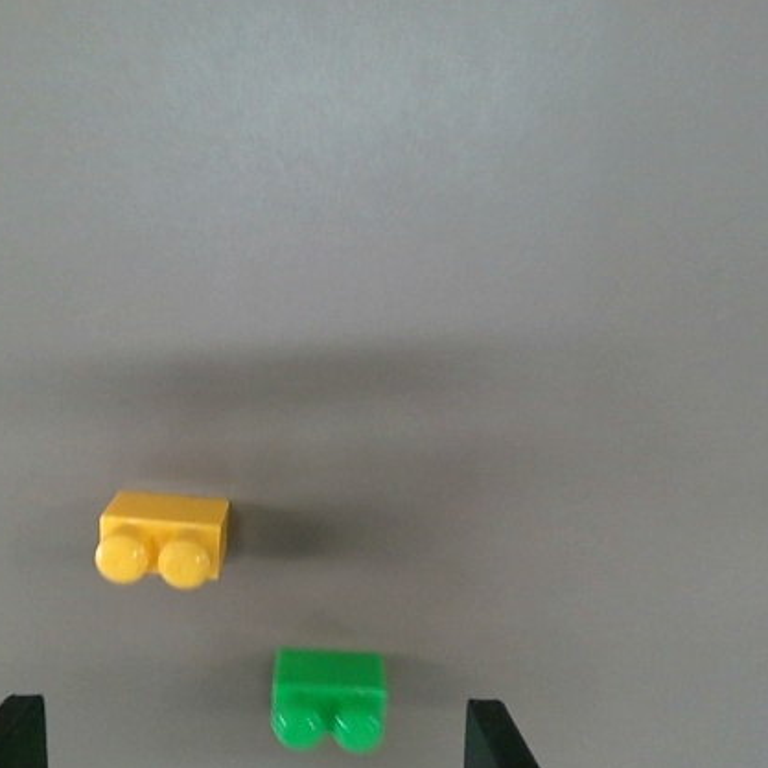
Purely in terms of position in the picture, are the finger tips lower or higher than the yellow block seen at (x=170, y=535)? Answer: lower
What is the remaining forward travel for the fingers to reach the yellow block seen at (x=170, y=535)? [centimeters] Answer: 20
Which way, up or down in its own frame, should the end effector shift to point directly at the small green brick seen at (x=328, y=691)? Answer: down
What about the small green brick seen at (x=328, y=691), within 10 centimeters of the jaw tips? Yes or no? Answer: no
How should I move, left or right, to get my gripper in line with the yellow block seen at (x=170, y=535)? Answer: left
